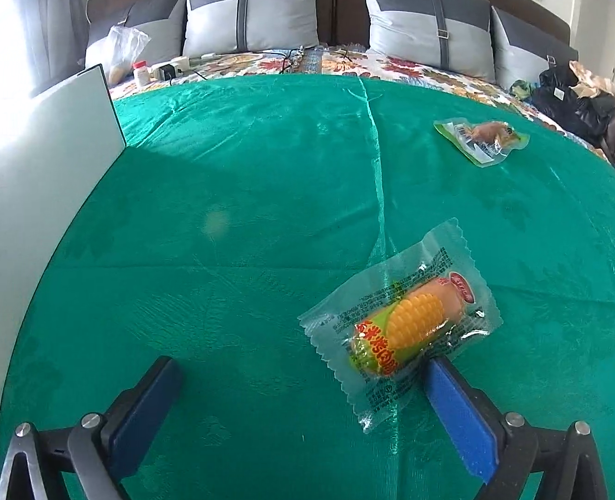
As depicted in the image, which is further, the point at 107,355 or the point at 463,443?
the point at 107,355

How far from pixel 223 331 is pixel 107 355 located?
0.207 ft

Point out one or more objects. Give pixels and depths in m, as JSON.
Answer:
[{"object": "corn snack packet", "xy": [402, 323], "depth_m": 0.105}]

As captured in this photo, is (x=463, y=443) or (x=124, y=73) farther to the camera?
(x=124, y=73)

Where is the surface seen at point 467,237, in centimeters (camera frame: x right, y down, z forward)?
(10.1, -1.0, 16.0)

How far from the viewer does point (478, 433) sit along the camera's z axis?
5.8cm

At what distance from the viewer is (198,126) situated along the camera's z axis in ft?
0.857

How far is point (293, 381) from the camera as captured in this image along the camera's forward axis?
106 mm

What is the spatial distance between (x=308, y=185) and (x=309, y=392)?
0.131 metres

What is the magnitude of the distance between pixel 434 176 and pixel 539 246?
98 millimetres

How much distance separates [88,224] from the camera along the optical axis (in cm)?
16.9

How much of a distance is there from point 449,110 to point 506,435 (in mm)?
377

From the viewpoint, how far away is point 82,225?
6.65 inches

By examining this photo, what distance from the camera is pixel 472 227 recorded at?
16.7cm

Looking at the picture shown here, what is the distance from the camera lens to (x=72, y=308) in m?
0.123

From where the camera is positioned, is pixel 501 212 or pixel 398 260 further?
pixel 501 212

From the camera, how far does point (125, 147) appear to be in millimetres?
245

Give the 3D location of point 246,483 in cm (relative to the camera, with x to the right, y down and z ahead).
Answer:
(-2.2, 8.5, 7.7)
